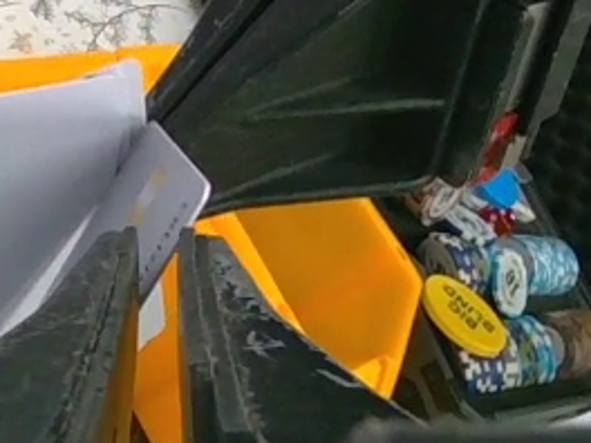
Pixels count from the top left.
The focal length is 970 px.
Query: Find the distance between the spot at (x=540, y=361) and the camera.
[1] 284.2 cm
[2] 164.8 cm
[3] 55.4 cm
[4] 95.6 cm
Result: [3]
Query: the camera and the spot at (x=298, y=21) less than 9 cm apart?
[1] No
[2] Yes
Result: [1]
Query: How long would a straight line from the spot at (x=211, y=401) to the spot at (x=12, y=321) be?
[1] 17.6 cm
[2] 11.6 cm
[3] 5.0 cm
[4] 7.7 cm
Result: [2]
